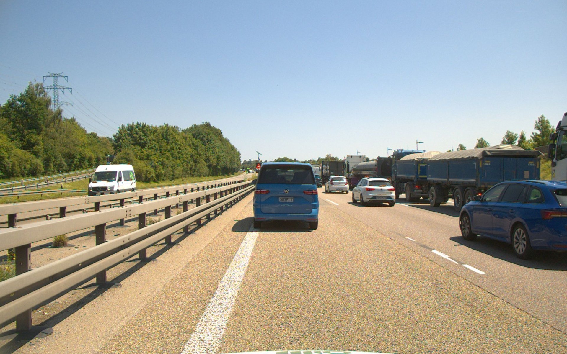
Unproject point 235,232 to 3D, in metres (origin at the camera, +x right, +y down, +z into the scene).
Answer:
(-1.41, 1.50, 12.77)

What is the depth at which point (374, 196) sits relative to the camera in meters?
24.1

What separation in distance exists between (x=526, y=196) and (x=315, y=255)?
13.7ft

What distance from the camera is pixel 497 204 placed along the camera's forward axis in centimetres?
1028

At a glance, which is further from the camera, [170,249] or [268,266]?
[170,249]

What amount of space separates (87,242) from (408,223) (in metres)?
9.69

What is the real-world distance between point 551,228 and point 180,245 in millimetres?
7243

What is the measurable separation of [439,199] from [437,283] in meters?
18.7

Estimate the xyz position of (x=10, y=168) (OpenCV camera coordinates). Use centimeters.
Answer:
(-4382, -85, 7525)

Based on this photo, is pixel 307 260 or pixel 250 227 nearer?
pixel 307 260

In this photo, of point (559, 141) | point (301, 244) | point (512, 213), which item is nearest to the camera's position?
point (512, 213)

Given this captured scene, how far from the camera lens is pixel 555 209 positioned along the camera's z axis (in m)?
8.26

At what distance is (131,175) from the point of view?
3817cm

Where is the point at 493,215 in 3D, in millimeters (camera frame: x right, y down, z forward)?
(4462, 850, 10369)

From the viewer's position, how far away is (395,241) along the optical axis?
1135 cm

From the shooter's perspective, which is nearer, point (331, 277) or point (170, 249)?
point (331, 277)

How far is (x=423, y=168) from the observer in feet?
92.3

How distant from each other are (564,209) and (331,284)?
4.41 m

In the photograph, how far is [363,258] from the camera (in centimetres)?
903

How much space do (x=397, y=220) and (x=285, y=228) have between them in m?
4.81

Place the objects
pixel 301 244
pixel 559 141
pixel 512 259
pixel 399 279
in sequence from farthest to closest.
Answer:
1. pixel 559 141
2. pixel 301 244
3. pixel 512 259
4. pixel 399 279

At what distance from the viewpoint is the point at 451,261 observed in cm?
867

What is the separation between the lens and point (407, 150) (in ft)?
109
